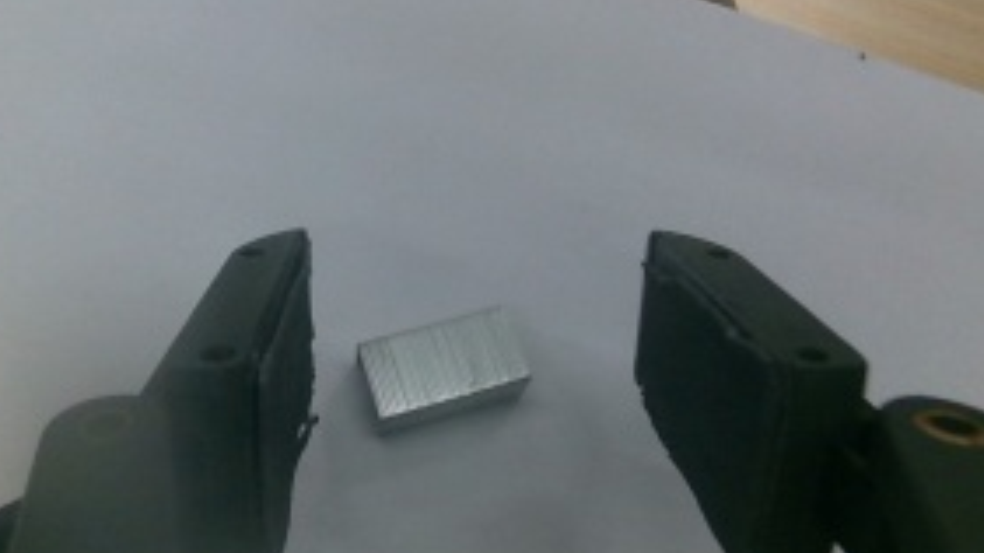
Input: What's the real length of the staple block, longest dimension? (Unit: centimetres) Just the number.
Output: 2.4
Input: What would you say the width of the staple block is? (Unit: centimetres) Just the number.
Output: 1.4
